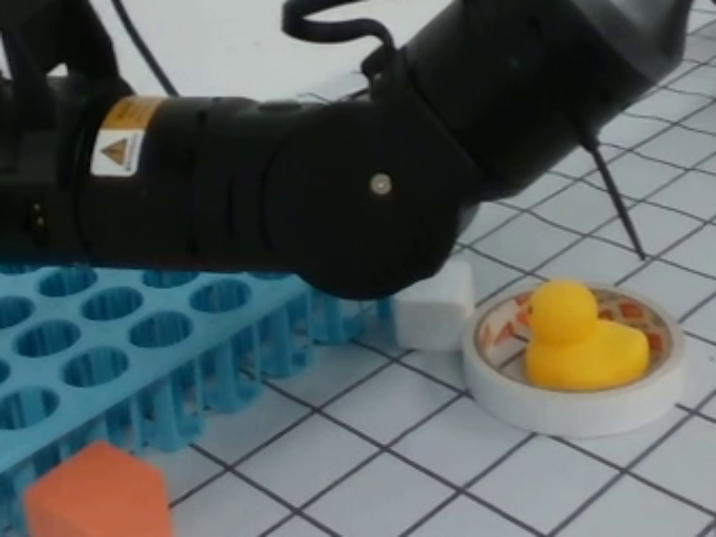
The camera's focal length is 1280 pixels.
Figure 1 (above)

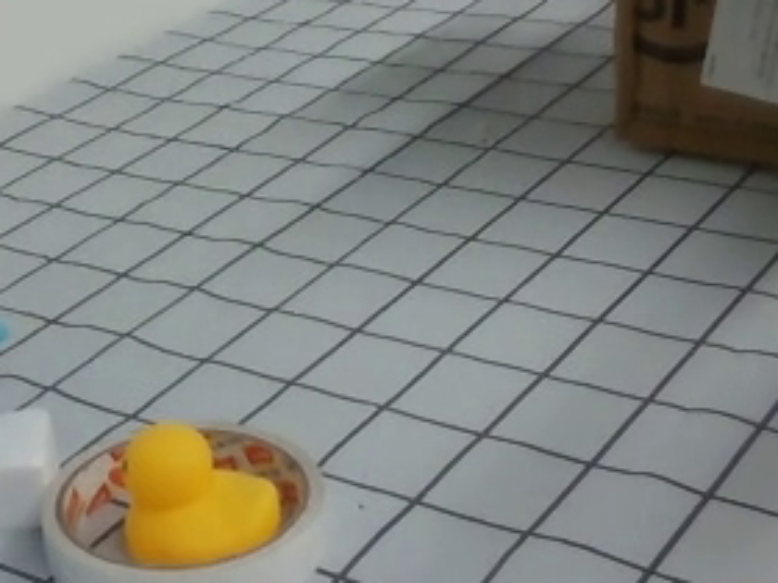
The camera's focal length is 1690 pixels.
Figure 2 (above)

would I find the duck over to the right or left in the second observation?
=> Left.
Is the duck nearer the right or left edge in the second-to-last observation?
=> Right.
